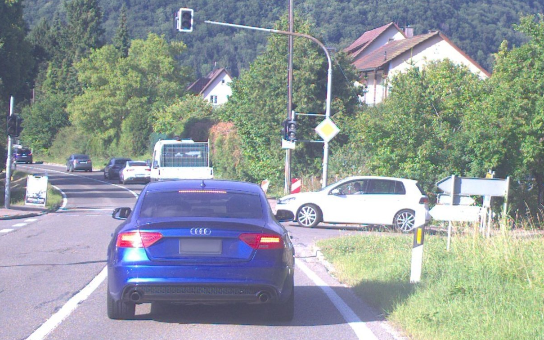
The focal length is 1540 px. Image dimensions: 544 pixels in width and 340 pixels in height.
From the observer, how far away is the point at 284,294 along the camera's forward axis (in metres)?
14.3

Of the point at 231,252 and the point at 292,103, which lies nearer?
the point at 231,252

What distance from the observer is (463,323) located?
1358 cm

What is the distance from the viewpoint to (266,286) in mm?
14050

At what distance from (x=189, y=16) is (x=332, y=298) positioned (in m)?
32.2

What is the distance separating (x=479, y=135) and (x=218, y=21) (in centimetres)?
946

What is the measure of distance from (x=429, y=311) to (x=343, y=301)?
110 inches

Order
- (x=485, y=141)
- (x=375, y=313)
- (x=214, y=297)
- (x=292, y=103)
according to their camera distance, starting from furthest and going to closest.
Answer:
(x=292, y=103) > (x=485, y=141) > (x=375, y=313) > (x=214, y=297)

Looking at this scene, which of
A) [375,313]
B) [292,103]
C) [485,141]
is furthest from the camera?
[292,103]

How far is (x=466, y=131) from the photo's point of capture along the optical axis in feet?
153

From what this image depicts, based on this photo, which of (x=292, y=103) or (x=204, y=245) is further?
(x=292, y=103)

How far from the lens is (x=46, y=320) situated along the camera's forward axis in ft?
48.5

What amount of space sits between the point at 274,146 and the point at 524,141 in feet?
102

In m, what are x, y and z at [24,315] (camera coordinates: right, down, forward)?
(-2.45, 1.44, 15.35)

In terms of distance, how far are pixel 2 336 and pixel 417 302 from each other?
453 cm

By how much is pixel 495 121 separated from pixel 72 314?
31075mm

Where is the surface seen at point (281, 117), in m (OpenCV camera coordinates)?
(0.46, -2.42, 71.46)

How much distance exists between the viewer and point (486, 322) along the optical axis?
1336 centimetres

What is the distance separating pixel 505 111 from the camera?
45.8 meters

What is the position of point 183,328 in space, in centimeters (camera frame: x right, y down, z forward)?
(-81, 146, 1424)

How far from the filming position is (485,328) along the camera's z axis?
1296 cm

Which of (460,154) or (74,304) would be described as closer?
(74,304)

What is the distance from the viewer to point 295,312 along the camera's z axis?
578 inches
